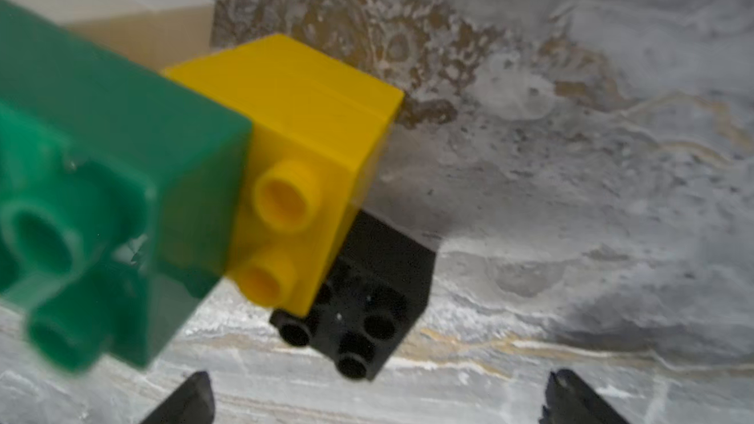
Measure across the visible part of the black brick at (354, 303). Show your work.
Real size ≈ 3.6 cm
Endpoints: (318, 352), (405, 235)
Size in pixels = √((405 - 318)² + (352 - 235)²) = 146 px
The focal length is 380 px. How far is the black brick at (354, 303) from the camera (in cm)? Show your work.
Distance from the camera = focal length · real size / size in pixels = 380 · 3.6 / 146 = 9.4 cm
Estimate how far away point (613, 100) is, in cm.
7.8
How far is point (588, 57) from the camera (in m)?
0.076
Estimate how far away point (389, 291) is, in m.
0.088
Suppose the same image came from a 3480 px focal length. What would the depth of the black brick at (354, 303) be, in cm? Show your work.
Distance from the camera = focal length · real size / size in pixels = 3480 · 3.6 / 146 = 85.8 cm
